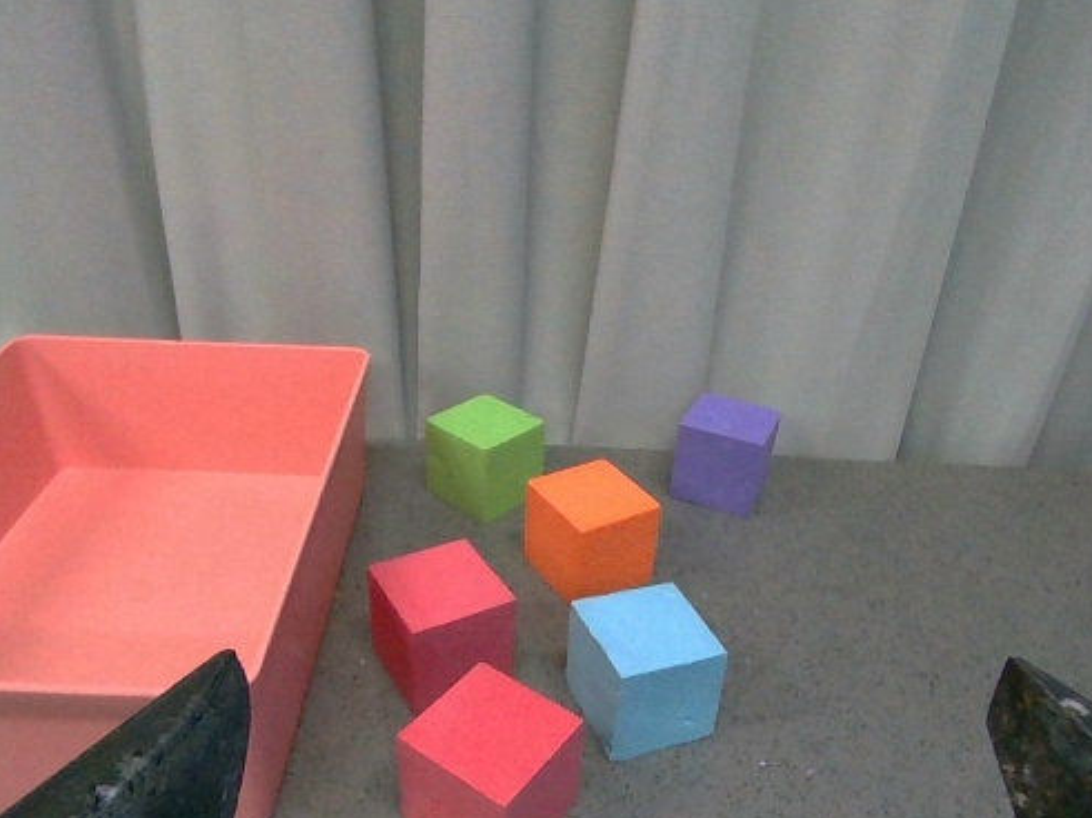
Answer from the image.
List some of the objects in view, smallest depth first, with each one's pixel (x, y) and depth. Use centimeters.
1. light blue cube: [646, 672], 42.1 cm
2. pink cube: [441, 612], 44.9 cm
3. orange cube: [590, 530], 51.9 cm
4. green cube: [481, 452], 59.4 cm
5. purple cube: [723, 447], 62.5 cm

